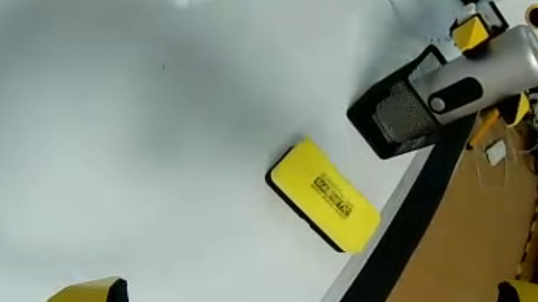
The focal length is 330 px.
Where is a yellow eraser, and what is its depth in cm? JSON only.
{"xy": [307, 180], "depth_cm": 28.3}
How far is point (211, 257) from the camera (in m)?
0.250
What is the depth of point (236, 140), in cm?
28.8
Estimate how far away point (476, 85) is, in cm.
23.2
